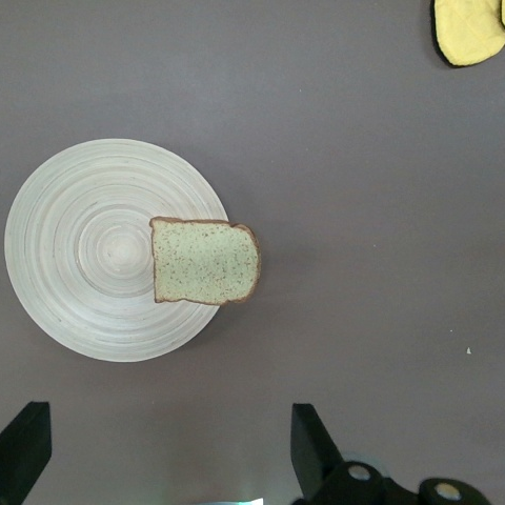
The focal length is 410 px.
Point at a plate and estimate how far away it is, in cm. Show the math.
Pixel: (77, 237)
Opposite edges: (102, 358), (125, 140)
Span in the image = sqrt((125 - 102)^2 + (358 - 140)^2) = 219 px
Real span ≈ 29.5 cm
Distance = focal length * real span / span in the image = 410 * 29.5 / 219 = 55.2 cm
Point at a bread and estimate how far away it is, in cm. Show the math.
Pixel: (206, 258)
Opposite edges: (153, 259), (259, 263)
Span in the image = sqrt((259 - 153)^2 + (263 - 259)^2) = 106 px
Real span ≈ 13.9 cm
Distance = focal length * real span / span in the image = 410 * 13.9 / 106 = 53.8 cm
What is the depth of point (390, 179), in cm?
55.1
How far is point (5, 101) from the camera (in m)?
0.523
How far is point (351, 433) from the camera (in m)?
0.632
